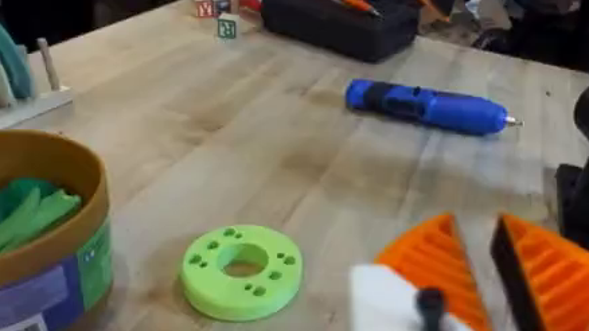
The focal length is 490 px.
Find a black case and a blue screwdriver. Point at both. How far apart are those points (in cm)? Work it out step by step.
Black case: at (335, 18), depth ≈ 77.2 cm
Blue screwdriver: at (424, 105), depth ≈ 61.6 cm
Offset in the image plane ≈ 20.7 cm
Depth offset = 77.2 - 61.6 = 15.6 cm
Total distance = sqrt(offset in the image plane^2 + depth offset^2) = sqrt(20.7^2 + 15.6^2) = 25.9 cm
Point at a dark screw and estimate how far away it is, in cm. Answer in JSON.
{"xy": [433, 310], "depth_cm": 10.7}
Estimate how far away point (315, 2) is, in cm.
80.8
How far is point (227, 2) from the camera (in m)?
0.872
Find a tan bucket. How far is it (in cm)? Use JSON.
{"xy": [54, 280], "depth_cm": 26.6}
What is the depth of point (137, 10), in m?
2.323
